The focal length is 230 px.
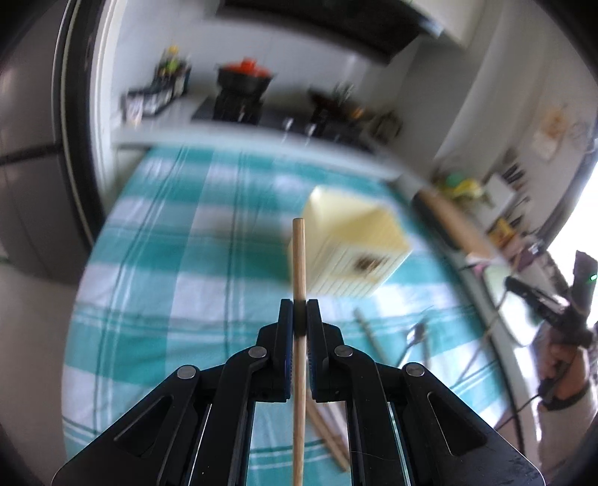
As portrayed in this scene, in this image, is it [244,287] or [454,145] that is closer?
[244,287]

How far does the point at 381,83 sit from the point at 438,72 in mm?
354

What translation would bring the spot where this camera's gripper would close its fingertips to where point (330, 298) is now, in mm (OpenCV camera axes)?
(56, 51, 249)

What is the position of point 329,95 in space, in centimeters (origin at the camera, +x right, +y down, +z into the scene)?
(12.4, -57.4, 73.2)

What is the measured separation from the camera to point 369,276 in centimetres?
34.4

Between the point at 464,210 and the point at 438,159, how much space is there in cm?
26.5

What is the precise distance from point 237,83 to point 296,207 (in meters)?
0.554

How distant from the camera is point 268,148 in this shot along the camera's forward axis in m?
0.645

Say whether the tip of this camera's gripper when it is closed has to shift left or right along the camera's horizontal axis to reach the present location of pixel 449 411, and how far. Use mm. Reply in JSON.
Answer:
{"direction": "right", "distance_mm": 42}

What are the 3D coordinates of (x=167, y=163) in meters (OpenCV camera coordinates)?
(-0.335, -0.218, 0.500)

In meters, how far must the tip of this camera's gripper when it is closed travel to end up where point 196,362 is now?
0.199

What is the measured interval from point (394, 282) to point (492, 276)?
372 millimetres

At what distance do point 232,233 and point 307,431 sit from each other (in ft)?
1.129

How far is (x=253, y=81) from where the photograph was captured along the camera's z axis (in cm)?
66.4

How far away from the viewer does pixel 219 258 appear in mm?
365

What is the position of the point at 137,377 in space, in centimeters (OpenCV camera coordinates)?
(-19.4, 15.8, 19.7)

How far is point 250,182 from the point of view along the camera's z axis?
0.541 meters

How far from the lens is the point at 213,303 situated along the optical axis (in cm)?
30.8

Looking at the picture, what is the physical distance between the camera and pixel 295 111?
3.304ft

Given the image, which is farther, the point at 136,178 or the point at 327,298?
the point at 136,178

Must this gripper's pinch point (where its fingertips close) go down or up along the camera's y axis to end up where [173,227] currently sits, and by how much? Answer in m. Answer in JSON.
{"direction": "up", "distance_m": 0.072}

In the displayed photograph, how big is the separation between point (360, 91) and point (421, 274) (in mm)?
1065

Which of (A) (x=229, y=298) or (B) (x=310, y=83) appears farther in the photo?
(B) (x=310, y=83)

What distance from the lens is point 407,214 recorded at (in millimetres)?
711

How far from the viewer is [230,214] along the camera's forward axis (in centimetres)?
44.3

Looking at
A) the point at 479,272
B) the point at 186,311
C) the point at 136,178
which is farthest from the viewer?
the point at 479,272

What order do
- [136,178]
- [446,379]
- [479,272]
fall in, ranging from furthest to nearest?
[479,272]
[136,178]
[446,379]
